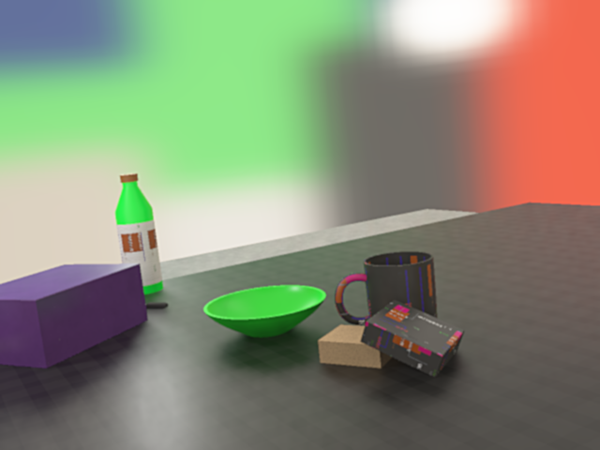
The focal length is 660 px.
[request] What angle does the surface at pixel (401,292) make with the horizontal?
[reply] 90°
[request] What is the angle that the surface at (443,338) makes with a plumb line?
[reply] 68°
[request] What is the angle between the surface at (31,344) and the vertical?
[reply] 0°
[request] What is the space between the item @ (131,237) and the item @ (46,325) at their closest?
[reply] 130mm
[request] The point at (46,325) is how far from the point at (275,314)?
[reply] 287mm
